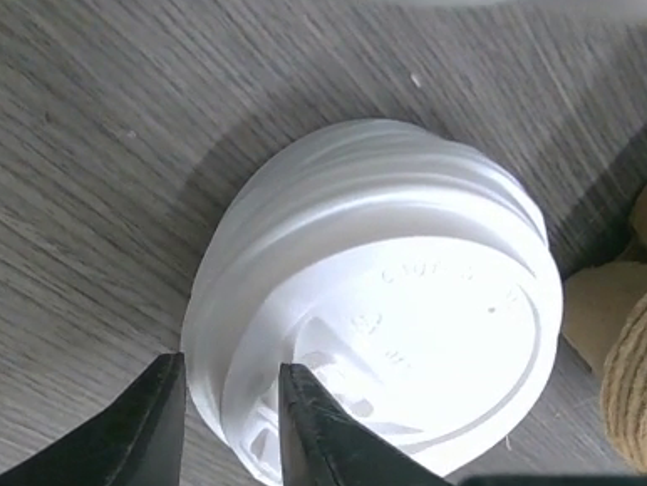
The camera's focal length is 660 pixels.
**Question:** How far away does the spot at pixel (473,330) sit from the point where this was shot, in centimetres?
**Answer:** 14.5 centimetres.

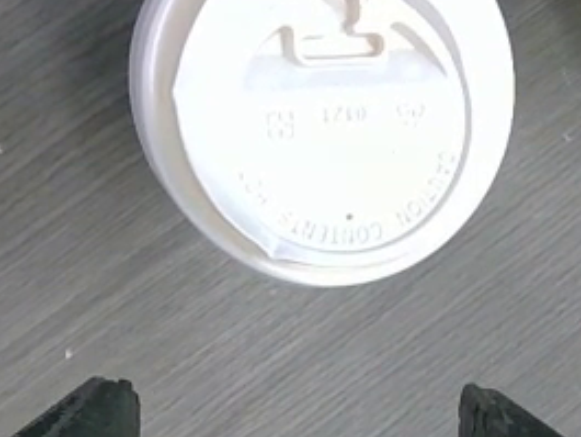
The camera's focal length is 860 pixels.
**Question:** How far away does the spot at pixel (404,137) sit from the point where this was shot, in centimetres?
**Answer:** 19.8 centimetres.

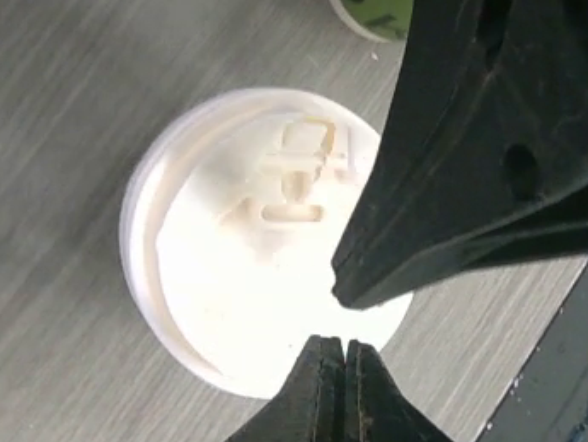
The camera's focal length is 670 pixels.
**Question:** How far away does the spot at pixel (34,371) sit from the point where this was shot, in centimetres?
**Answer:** 27.6 centimetres.

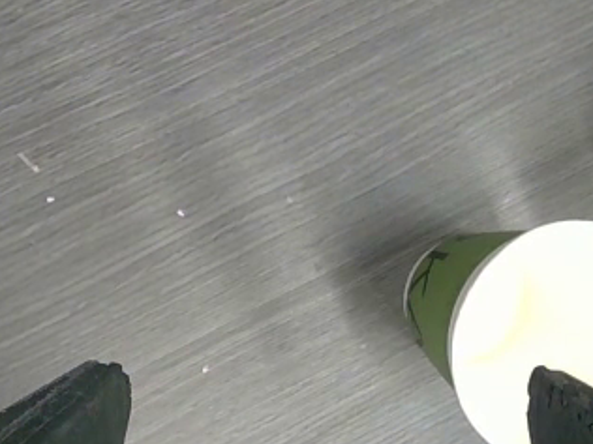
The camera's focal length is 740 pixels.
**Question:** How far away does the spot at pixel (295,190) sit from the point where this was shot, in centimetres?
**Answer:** 34.3 centimetres.

